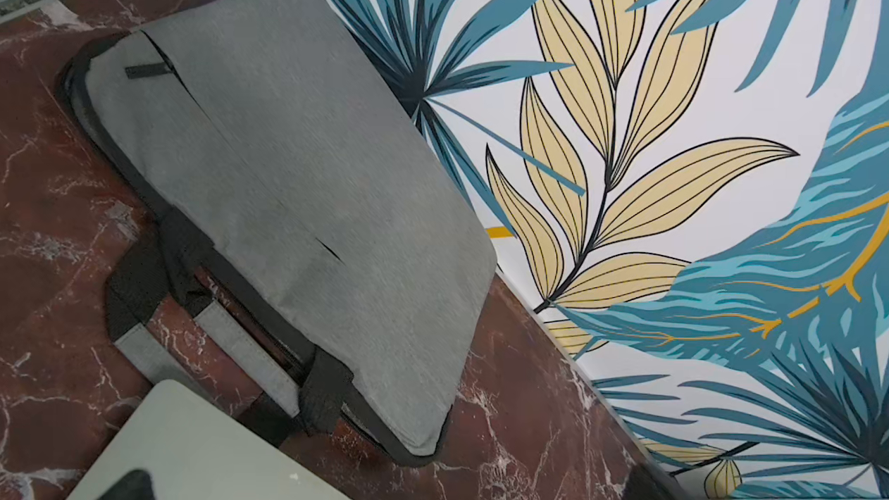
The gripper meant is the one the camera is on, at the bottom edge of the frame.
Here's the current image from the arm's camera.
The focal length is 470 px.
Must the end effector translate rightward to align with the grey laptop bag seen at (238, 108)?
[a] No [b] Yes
[a] No
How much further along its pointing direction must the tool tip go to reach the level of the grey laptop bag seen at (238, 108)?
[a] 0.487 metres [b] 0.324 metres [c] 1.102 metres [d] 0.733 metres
[b] 0.324 metres
